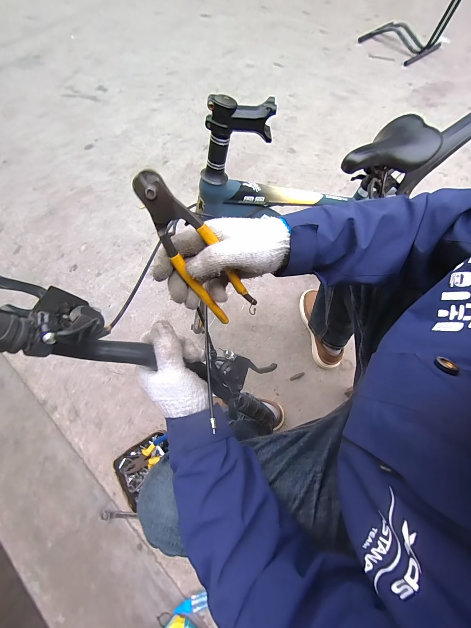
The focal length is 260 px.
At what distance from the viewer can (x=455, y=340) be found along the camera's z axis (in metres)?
0.223

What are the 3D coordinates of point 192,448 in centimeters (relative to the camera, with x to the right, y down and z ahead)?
(-4.8, 15.0, 28.9)

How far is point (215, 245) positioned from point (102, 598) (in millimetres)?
923

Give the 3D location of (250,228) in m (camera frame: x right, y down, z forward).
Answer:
(0.017, -0.099, 0.298)

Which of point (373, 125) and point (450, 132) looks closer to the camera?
point (450, 132)

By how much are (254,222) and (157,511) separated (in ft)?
1.218

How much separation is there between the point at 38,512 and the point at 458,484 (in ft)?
3.180

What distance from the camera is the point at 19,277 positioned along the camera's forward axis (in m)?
1.028

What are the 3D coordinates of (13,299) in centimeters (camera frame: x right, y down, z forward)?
(-81.1, -5.3, 94.7)

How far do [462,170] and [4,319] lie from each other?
1.614 metres

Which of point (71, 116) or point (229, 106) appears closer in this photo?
point (229, 106)

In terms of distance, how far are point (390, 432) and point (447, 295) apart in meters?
0.139

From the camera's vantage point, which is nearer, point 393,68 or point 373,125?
point 373,125

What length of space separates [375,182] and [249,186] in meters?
0.360

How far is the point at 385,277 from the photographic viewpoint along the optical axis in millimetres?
346

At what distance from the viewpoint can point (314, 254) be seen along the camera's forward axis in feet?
1.054

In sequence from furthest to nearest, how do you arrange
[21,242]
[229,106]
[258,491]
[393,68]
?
1. [393,68]
2. [21,242]
3. [229,106]
4. [258,491]

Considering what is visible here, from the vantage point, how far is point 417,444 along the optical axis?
19.1 centimetres

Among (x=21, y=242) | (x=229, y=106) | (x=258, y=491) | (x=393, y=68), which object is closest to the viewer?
(x=258, y=491)

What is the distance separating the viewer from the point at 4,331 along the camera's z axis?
200mm

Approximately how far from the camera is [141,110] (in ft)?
4.580

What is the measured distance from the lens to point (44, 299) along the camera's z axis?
261 mm

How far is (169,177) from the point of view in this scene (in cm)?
124.9
